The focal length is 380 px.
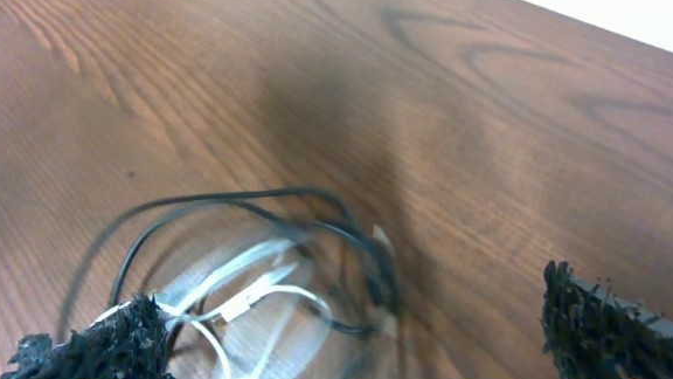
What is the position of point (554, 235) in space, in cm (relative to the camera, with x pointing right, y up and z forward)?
(14.8, -3.1, 25.4)

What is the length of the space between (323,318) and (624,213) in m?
0.219

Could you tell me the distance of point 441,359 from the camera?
0.729 ft

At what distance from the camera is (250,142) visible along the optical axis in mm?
315

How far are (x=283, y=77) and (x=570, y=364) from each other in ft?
1.059

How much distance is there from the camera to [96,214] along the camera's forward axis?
0.291 meters

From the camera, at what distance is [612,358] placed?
0.067 m

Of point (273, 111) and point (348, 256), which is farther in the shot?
point (273, 111)

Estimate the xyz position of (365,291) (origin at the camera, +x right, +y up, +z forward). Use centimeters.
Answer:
(1.9, -6.6, 24.6)

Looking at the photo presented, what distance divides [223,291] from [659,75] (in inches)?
15.55

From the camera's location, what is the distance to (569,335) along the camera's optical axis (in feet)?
0.257

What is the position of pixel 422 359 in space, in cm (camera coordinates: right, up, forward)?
(5.1, -10.0, 22.3)

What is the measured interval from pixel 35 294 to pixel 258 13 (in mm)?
323

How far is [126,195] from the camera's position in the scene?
298mm

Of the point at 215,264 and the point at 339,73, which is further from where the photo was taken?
the point at 339,73

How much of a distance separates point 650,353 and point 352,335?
184mm

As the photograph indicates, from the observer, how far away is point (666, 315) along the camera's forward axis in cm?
22.4

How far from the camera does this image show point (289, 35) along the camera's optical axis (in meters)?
0.382

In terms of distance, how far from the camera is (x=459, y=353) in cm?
22.3

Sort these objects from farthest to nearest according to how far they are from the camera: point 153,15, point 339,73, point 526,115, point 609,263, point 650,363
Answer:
point 153,15 → point 339,73 → point 526,115 → point 609,263 → point 650,363

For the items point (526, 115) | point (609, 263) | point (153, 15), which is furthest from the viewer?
point (153, 15)

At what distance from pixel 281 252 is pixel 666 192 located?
0.904ft

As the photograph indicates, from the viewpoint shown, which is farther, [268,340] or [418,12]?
[418,12]
